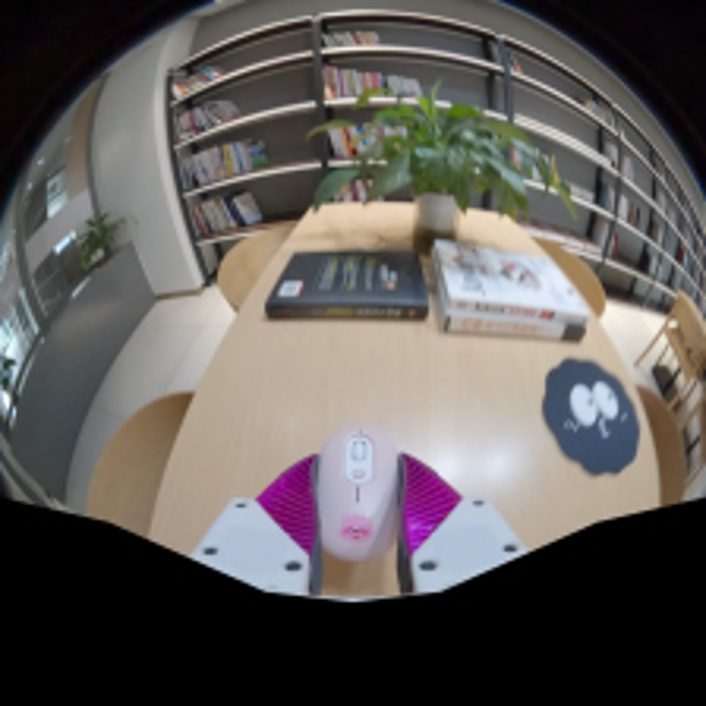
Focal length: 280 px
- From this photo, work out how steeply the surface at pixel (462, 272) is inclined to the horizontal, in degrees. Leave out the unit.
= 1
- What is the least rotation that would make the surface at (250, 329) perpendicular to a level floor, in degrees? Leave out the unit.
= 90
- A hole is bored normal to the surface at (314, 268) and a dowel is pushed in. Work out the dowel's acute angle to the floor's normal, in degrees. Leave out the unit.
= 1
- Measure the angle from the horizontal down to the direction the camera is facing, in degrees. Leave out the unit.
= 46
